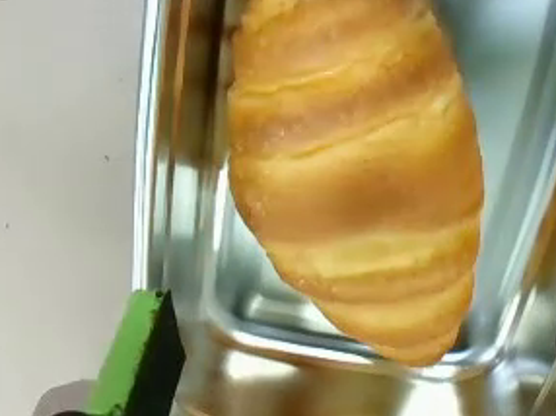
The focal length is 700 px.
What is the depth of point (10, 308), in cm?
25.1
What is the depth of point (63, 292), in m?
0.25
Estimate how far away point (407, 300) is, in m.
0.18
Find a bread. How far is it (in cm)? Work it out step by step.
Location: (356, 170)
Edges: (228, 126), (475, 126)
Size in pixels = 475 - 228 = 247 px
Real size ~ 6.2 cm
Distance = focal length * real size / size in pixels = 700 * 6.2 / 247 = 17.6 cm
